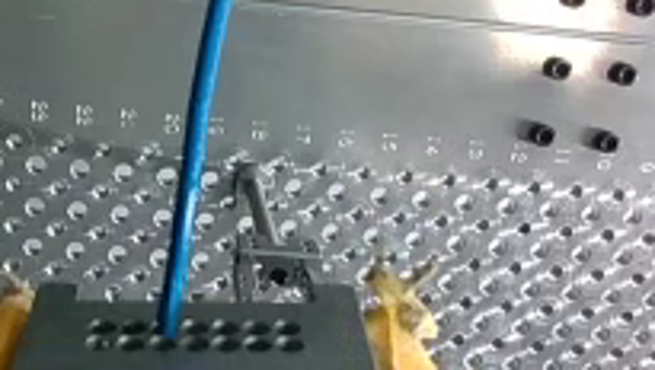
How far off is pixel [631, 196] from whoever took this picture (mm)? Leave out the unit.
505

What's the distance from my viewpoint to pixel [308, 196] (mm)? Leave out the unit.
479

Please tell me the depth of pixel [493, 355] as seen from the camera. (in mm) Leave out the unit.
531

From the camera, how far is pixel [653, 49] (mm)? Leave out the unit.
485

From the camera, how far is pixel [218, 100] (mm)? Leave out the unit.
463

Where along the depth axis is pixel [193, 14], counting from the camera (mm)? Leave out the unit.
446

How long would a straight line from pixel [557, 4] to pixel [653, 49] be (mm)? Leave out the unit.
50

